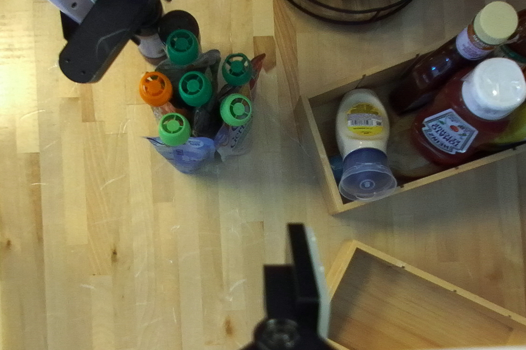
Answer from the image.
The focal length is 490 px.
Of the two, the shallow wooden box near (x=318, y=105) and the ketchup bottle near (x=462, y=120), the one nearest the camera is the ketchup bottle.
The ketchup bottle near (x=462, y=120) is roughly 7.1cm across.
